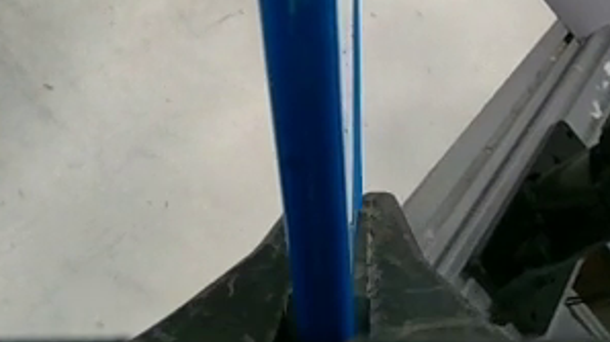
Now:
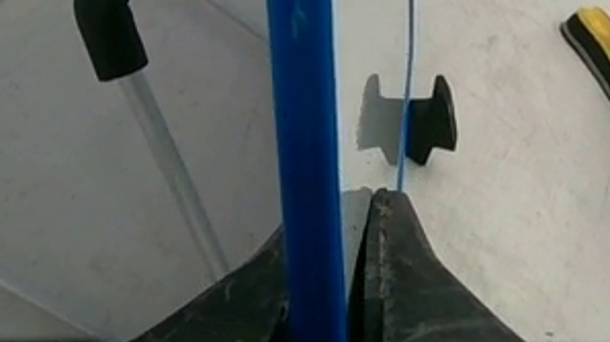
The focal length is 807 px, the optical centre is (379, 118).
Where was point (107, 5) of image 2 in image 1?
moved
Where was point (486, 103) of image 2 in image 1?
out of view
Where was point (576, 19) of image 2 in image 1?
out of view
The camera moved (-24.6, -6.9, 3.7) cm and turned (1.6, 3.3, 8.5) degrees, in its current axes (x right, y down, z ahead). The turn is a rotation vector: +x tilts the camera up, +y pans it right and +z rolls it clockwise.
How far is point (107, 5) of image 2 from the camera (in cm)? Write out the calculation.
In image 1: it moved, so can't triangulate
Estimated depth ≈ 14.2 cm
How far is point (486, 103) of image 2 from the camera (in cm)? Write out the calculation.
In image 1: out of view, so can't triangulate
Estimated depth ≈ 41.1 cm
